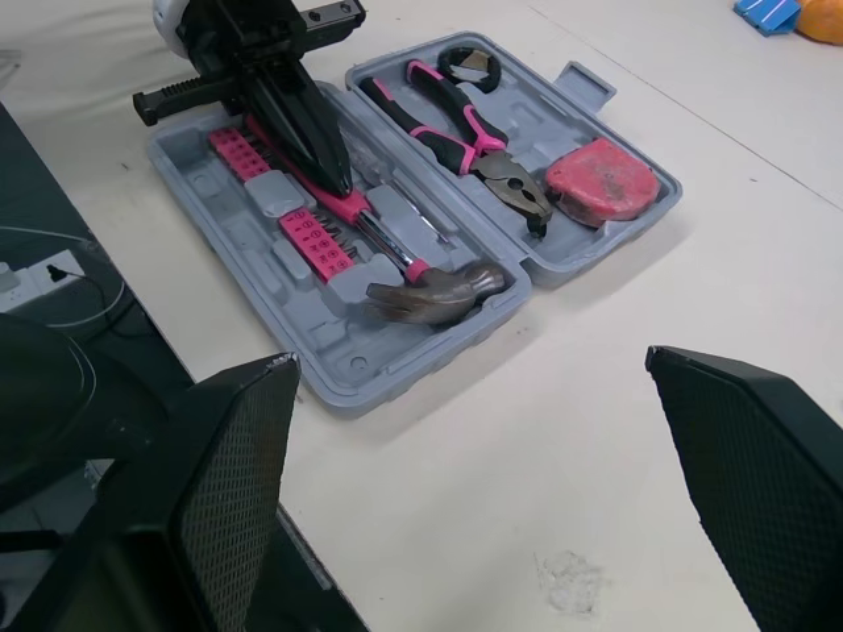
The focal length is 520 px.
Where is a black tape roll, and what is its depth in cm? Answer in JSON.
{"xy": [465, 59], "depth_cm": 37.9}
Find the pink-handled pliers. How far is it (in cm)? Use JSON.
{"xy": [491, 140], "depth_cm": 31.3}
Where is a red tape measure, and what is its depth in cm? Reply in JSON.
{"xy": [599, 181], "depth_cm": 30.4}
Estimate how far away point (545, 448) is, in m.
0.233
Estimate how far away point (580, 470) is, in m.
0.230
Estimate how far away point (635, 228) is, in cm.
28.9
